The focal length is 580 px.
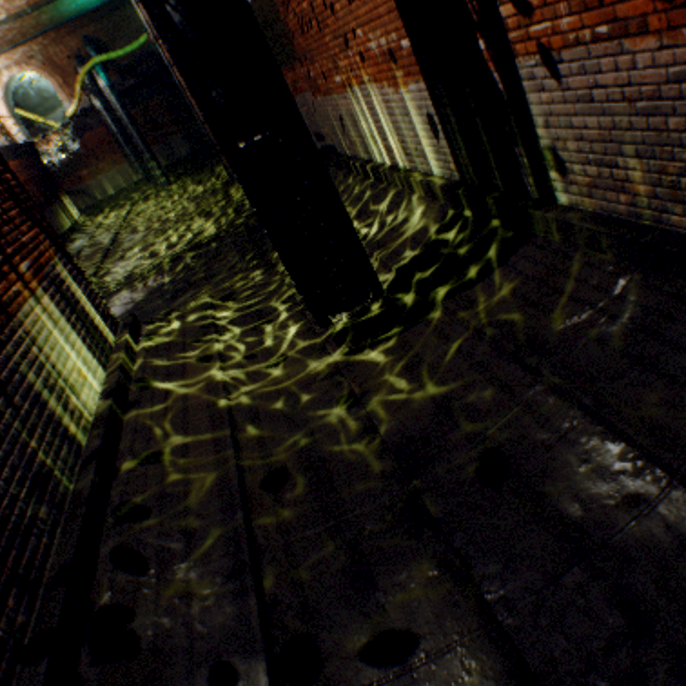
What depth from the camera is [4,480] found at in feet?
12.8

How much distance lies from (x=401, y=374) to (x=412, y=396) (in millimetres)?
396

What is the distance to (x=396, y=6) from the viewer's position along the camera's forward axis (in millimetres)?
6011

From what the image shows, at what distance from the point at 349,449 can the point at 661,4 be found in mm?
3673

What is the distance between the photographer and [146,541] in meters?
4.26

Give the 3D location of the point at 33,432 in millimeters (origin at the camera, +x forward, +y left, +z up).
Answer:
(4555, 2436, -699)

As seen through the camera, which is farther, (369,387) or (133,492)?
(369,387)

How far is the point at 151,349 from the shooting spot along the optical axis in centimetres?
766

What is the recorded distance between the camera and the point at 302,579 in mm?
3815

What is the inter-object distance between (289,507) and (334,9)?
264 inches

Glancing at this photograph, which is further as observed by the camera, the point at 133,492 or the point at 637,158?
the point at 133,492

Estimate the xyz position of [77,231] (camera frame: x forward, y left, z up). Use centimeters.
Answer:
(2700, 1257, 529)

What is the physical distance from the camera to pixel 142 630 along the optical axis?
355 centimetres

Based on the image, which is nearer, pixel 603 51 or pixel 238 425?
pixel 603 51

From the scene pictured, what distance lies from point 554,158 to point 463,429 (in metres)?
2.38

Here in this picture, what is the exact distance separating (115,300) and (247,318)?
302 inches

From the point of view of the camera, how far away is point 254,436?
549 cm

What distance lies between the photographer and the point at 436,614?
332 cm

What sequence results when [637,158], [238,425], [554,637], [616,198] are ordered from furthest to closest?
[238,425], [616,198], [637,158], [554,637]

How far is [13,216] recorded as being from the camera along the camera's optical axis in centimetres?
651

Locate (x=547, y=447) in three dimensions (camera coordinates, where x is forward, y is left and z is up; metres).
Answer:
(3.86, -1.33, -0.68)

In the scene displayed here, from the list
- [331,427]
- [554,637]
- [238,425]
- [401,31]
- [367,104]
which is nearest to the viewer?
[554,637]

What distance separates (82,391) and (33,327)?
2.59ft
